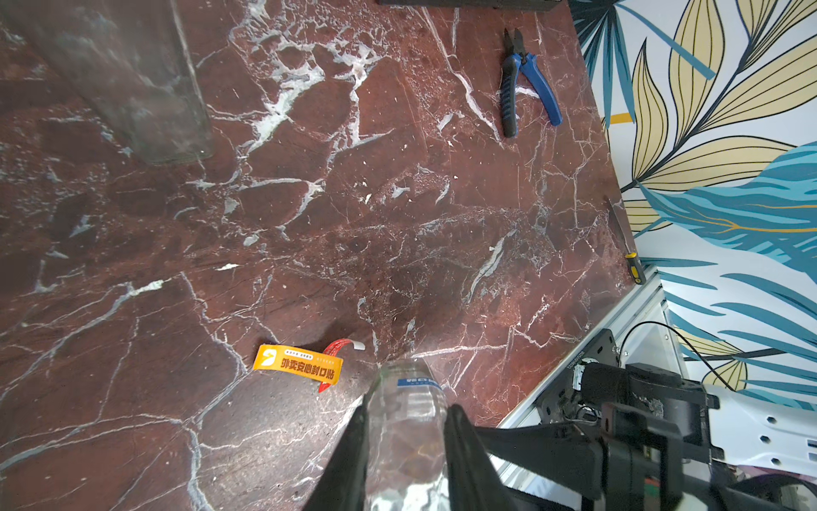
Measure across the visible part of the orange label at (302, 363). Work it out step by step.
True size ≈ 7.2 cm
Endpoints: (257, 355), (340, 371)
Size in pixels = √((340 - 257)² + (371 - 355)²) = 85 px
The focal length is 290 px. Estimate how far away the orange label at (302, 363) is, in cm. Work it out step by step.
Depth = focal length · true size / size in pixels = 290 · 7.2 / 85 = 24.6 cm
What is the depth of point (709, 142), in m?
0.463
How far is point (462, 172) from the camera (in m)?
0.371
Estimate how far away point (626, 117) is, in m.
0.540
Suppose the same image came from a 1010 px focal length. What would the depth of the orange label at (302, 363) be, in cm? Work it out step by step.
Depth = focal length · true size / size in pixels = 1010 · 7.2 / 85 = 85.6 cm
